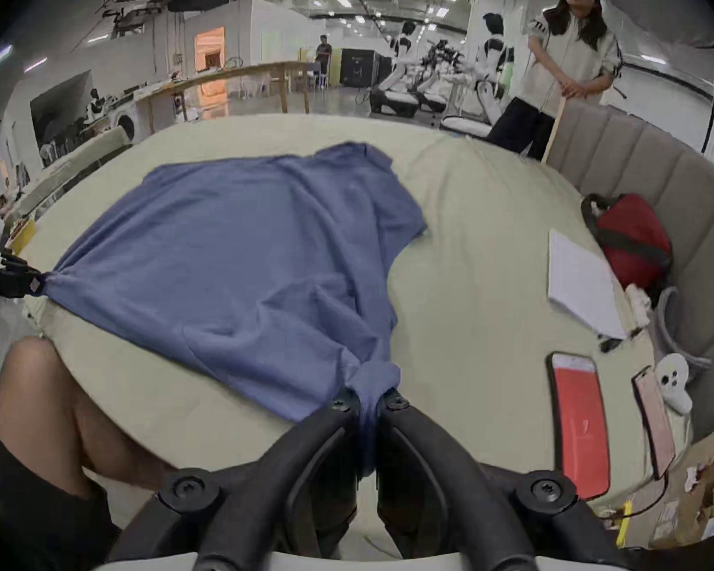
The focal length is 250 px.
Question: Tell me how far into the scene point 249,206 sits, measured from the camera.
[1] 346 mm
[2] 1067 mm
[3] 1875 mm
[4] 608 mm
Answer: 1

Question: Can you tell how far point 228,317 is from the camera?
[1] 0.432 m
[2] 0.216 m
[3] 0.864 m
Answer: 2

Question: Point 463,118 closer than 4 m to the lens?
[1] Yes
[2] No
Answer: 1

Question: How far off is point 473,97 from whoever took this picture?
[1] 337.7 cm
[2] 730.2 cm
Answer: 1

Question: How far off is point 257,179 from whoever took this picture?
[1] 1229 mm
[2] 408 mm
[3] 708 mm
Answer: 2

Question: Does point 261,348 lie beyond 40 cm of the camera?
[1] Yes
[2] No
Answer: 2

